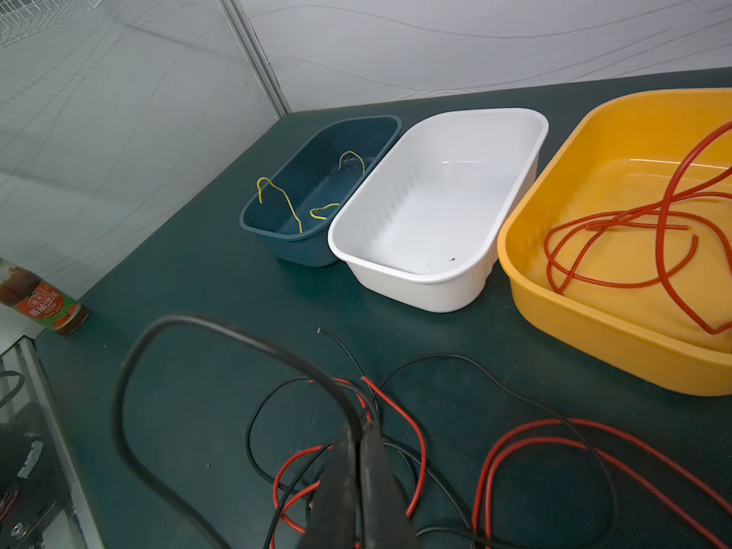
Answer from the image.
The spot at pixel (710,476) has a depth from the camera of 7in.
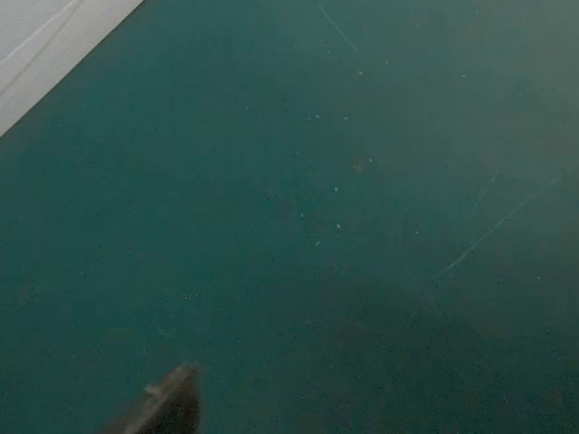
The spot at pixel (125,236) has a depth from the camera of 9in.
